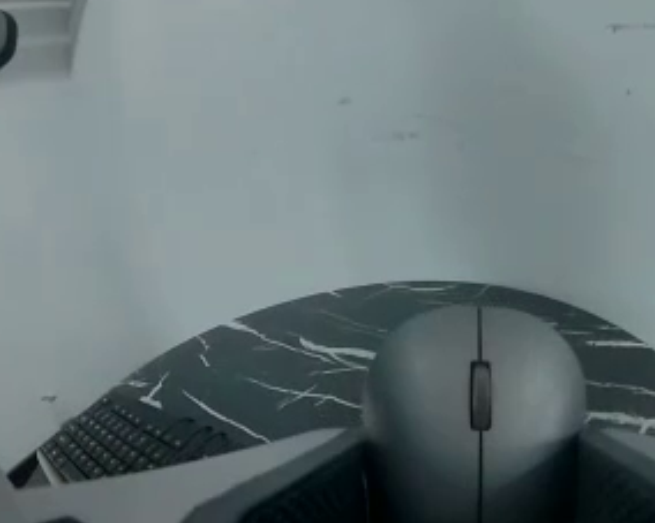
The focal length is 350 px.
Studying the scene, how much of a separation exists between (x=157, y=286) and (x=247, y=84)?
3.239 ft

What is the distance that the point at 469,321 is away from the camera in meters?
0.098

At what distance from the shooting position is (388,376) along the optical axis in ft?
0.334

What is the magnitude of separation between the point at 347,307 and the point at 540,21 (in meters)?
0.572

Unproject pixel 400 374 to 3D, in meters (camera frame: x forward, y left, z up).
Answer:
(0.100, -0.020, -0.034)

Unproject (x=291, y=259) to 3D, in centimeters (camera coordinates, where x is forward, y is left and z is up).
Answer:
(89.3, 8.7, 0.6)

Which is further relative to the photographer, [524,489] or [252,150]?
[252,150]

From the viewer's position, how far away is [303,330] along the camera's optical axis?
59.6cm

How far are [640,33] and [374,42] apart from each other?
1.436ft

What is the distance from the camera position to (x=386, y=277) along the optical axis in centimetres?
72.6

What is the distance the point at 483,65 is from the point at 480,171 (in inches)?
6.85

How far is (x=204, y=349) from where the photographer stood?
2.052 ft

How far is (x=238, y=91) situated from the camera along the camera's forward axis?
81.4cm

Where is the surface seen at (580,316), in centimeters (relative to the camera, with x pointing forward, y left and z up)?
(39.4, -34.5, -8.2)

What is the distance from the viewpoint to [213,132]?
3.019ft

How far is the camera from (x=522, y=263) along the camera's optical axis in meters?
0.527

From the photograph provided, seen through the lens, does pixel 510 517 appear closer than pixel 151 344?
Yes

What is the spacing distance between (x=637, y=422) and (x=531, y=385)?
0.276 metres

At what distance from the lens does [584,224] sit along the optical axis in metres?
0.437

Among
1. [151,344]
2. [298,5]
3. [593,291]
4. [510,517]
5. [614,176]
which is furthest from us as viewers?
[151,344]

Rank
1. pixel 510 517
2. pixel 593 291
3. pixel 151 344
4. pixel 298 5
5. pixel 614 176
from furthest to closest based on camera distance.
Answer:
1. pixel 151 344
2. pixel 298 5
3. pixel 593 291
4. pixel 614 176
5. pixel 510 517

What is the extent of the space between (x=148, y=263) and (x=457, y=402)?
5.142 feet
